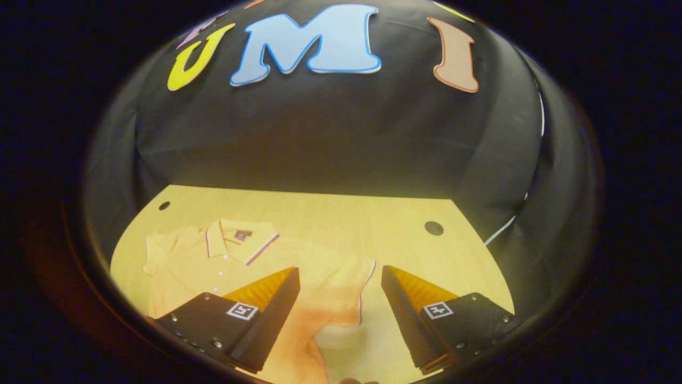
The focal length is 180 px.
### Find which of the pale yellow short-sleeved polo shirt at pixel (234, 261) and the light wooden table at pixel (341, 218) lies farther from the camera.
It would be the light wooden table.

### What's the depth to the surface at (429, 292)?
Looks like 3.6 in.

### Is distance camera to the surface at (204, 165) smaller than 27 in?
Yes

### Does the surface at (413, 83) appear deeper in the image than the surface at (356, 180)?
No

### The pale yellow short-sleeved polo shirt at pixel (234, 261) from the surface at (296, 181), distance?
It comes to 12.4 in.

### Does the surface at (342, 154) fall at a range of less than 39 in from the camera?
Yes

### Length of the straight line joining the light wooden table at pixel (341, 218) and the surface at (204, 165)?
Roughly 20.1 in in a straight line.

